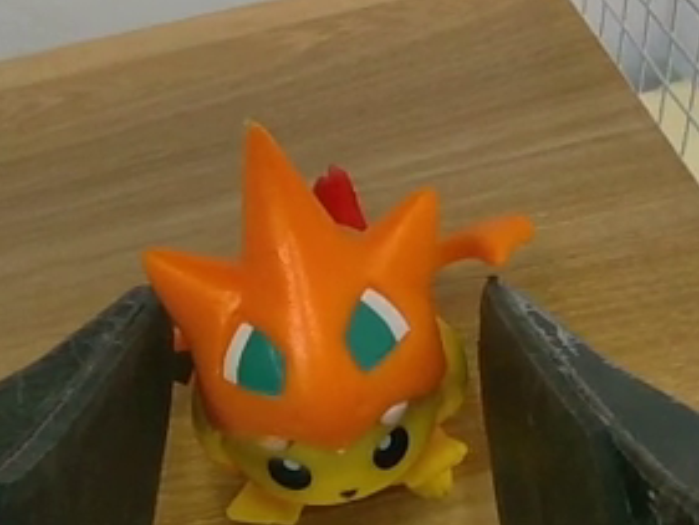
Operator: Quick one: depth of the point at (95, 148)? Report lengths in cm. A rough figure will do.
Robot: The point at (95, 148) sits about 25 cm away.
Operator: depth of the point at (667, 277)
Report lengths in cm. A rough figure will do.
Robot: Maybe 19 cm.
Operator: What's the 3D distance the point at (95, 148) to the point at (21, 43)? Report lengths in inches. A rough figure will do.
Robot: Somewhere around 11 in.
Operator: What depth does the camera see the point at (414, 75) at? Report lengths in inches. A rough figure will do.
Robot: It's about 10 in away.
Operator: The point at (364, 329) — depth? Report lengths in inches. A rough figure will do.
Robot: Looks like 5 in.
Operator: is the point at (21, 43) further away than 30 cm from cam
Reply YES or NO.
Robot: YES
